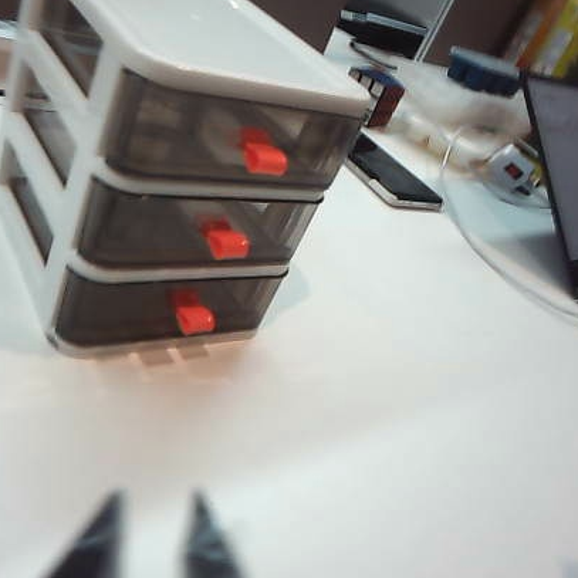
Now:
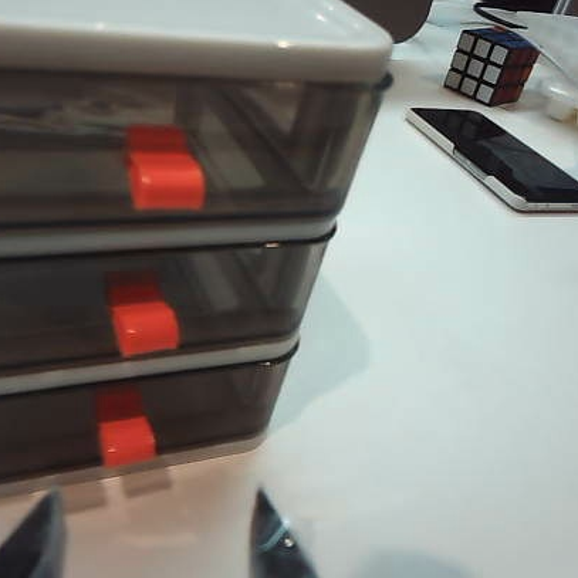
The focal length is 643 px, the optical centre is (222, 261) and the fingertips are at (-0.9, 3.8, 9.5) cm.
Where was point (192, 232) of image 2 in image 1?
[259, 190]
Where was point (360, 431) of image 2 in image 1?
[311, 331]
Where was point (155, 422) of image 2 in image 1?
[211, 309]
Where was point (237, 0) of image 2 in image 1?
[284, 59]
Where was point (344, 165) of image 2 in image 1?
[337, 159]
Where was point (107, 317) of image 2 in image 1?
[197, 238]
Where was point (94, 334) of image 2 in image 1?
[184, 249]
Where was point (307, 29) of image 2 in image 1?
[328, 83]
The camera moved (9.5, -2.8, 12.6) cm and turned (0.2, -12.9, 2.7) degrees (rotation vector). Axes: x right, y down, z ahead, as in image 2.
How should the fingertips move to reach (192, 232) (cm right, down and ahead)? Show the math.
Same point in image 1: (259, 190)
Lens distortion: small
Without the rotation = (259, 190) rotated by (-0.2, 12.9, -2.7) degrees = (405, 184)
Parallax in x = 405 - 192 = 213 px
Pixels from centre = 405 - 222 = 183 px
Depth = (focal length · move right - pixels from centre · move ahead) / parallax = (643 · 9.5 - 183 · 12.6) / 213 = (6108.5 - 2305.8) / 213 = 3802.7 / 213 = 17.9 cm
Right of the camera = (x - centre x) · depth / focal length = (192 - 222) · 17.9 / 643 = -0.8 cm
Down from the camera = (y - centre y) · depth / focal length = (232 - 261) · 17.9 / 643 = -0.8 cm
Offset = (right, down, depth) - fingertips = (-0.8, -0.8, 17.9) - (-0.9, 3.8, 9.5) = (0.1, -4.6, 8.4) cm
Is that point where the fingertips would close? no
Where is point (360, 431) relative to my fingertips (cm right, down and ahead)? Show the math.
Same point in image 1: (311, 331)
Lens distortion: small
Without the rotation = (311, 331) rotated by (-0.2, 12.9, -2.7) degrees = (470, 329)
Parallax in x = 470 - 360 = 110 px
Pixels from centre = 470 - 222 = 248 px
Depth = (focal length · move right - pixels from centre · move ahead) / parallax = (643 · 9.5 - 248 · 12.6) / 110 = (6108.5 - 3124.8) / 110 = 2983.7 / 110 = 27.1 cm
Right of the camera = (x - centre x) · depth / focal length = (360 - 222) · 27.1 / 643 = 5.8 cm
Down from the camera = (y - centre y) · depth / focal length = (431 - 261) · 27.1 / 643 = 7.2 cm
Offset = (right, down, depth) - fingertips = (5.8, 7.2, 27.1) - (-0.9, 3.8, 9.5) = (6.7, 3.4, 17.6) cm
Is that point where the fingertips would close? no
